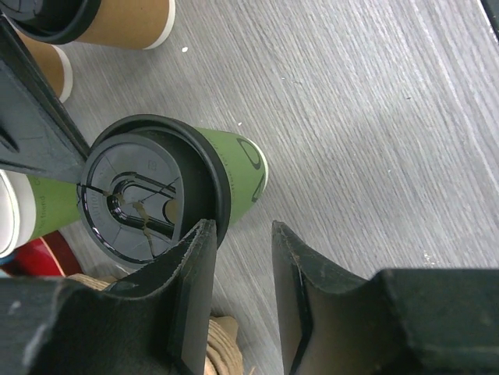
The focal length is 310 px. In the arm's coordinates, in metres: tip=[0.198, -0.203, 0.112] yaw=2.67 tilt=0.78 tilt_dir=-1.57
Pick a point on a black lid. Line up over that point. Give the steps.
Black lid: pixel (146, 189)
Spot straight below the gripper: (298, 188)
Offset right in the image ≈ -0.041 m
Offset up in the image ≈ 0.019 m
Image right, in the arm's axes = (cos(yaw), sin(yaw)) = (cos(2.67), sin(2.67)) = (-0.891, 0.454)
Image up, in the arm's axes = (-sin(yaw), cos(yaw)) = (-0.454, -0.891)
Move = offset right · image right + offset up · image up = -0.041 · (-0.891, 0.454) + 0.019 · (-0.454, -0.891) = (0.028, -0.036) m
Goal = tip + move = (0.198, -0.203) + (0.028, -0.036) = (0.226, -0.239) m
Distance to move = √(0.028² + (-0.036)²) = 0.046 m
Lined up to begin with (within 0.02 m)? 0.046 ≥ 0.02, so no
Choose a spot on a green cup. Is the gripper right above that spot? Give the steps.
Green cup: pixel (37, 206)
Spot straight below the gripper: (298, 188)
Offset right in the image ≈ -0.179 m
Offset up in the image ≈ -0.012 m
Image right, in the arm's axes = (cos(yaw), sin(yaw)) = (cos(2.67), sin(2.67)) = (-0.891, 0.454)
Image up, in the arm's axes = (-sin(yaw), cos(yaw)) = (-0.454, -0.891)
Move = offset right · image right + offset up · image up = -0.179 · (-0.891, 0.454) + (-0.012) · (-0.454, -0.891) = (0.165, -0.071) m
Goal = tip + move = (0.198, -0.203) + (0.165, -0.071) = (0.363, -0.274) m
Distance to move = √(0.165² + (-0.071)²) = 0.180 m
Lined up (within 0.02 m)? 0.180 ≥ 0.02, so no
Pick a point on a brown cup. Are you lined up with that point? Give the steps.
Brown cup: pixel (52, 62)
Spot straight below the gripper: (298, 188)
Offset right in the image ≈ -0.239 m
Offset up in the image ≈ 0.109 m
Image right, in the arm's axes = (cos(yaw), sin(yaw)) = (cos(2.67), sin(2.67)) = (-0.891, 0.454)
Image up, in the arm's axes = (-sin(yaw), cos(yaw)) = (-0.454, -0.891)
Move = offset right · image right + offset up · image up = -0.239 · (-0.891, 0.454) + 0.109 · (-0.454, -0.891) = (0.163, -0.206) m
Goal = tip + move = (0.198, -0.203) + (0.163, -0.206) = (0.361, -0.409) m
Distance to move = √(0.163² + (-0.206)²) = 0.263 m
Lined up (within 0.02 m)? 0.263 ≥ 0.02, so no
